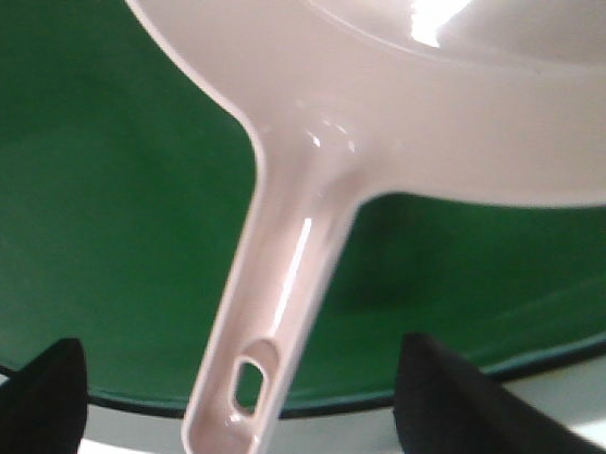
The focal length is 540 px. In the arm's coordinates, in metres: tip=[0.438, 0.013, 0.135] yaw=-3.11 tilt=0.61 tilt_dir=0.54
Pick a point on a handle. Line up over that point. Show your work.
Handle: pixel (275, 294)
Spot straight below the gripper: (323, 263)
Gap right in the picture ≈ -0.012 m
Gap up in the picture ≈ -0.016 m
Picture right, in the arm's axes = (cos(yaw), sin(yaw)) = (cos(-3.11), sin(-3.11)) = (-1.000, -0.032)
Picture up, in the arm's axes = (-sin(yaw), cos(yaw)) = (0.032, -1.000)
Move = gap right × picture right + gap up × picture up = -0.012 × (-1.000, -0.032) + (-0.016) × (0.032, -1.000) = (0.011, 0.016) m
New position = tip + move = (0.438, 0.013) + (0.011, 0.016) = (0.449, 0.029) m
Distance to move = √(0.011² + 0.016²) = 0.019 m
Lined up before moving (within 0.02 m)? 0.019 < 0.02, so yes
